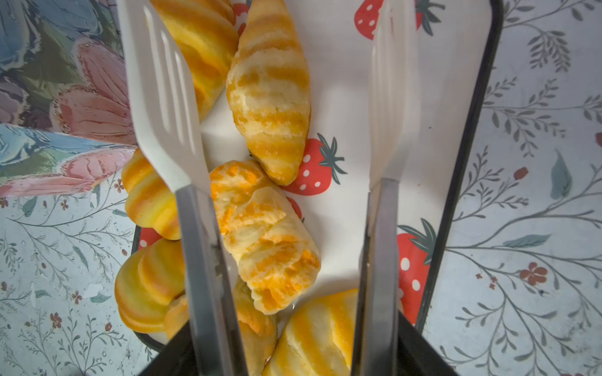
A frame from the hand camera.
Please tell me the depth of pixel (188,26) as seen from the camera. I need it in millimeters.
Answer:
163 mm.
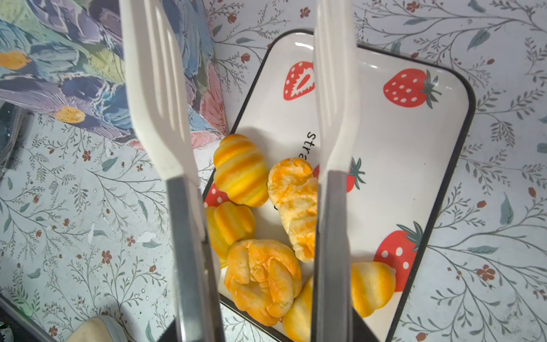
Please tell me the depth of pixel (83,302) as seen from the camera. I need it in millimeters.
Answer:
358 mm.
